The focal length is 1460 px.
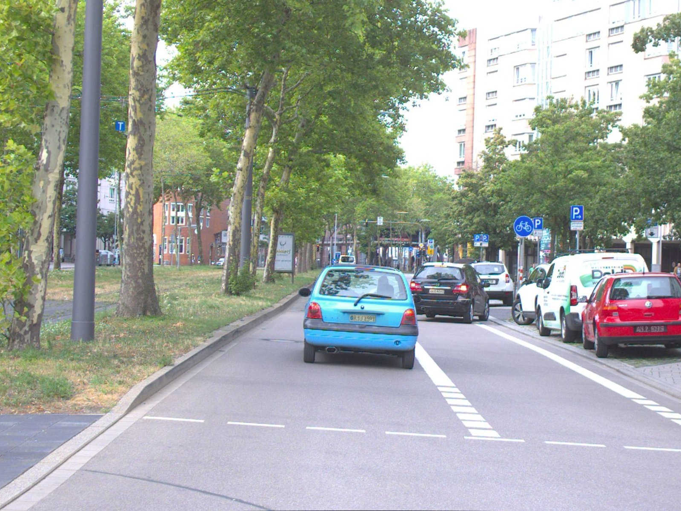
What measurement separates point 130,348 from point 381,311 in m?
3.34

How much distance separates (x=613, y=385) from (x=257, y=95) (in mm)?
36775

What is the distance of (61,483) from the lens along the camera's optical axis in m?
9.56

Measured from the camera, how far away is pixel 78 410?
1316 cm

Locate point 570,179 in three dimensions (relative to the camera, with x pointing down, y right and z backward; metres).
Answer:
(-2.85, 8.68, -54.89)

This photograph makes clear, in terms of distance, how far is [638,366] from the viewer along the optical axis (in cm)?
2317

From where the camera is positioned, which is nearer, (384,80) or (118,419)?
(118,419)

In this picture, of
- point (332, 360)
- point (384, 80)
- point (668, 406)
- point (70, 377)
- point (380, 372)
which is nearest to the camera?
point (70, 377)

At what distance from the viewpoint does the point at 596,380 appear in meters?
20.4

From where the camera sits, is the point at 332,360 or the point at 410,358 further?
the point at 332,360

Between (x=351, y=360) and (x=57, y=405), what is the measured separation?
332 inches

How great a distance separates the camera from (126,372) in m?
16.0

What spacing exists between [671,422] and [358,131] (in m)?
59.1

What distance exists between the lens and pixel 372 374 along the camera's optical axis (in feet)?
62.8

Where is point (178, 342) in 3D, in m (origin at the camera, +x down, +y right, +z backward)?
(1.20, -2.26, -20.31)

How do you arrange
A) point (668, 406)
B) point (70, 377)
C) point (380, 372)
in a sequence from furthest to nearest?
point (380, 372), point (668, 406), point (70, 377)

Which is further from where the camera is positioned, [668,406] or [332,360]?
[332,360]

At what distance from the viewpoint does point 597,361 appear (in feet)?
80.5

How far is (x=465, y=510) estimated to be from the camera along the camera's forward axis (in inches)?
366

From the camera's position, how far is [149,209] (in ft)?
81.6

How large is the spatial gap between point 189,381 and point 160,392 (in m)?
2.23

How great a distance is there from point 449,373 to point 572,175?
1471 inches

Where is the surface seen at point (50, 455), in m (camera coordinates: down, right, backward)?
(1.43, -2.09, -10.53)
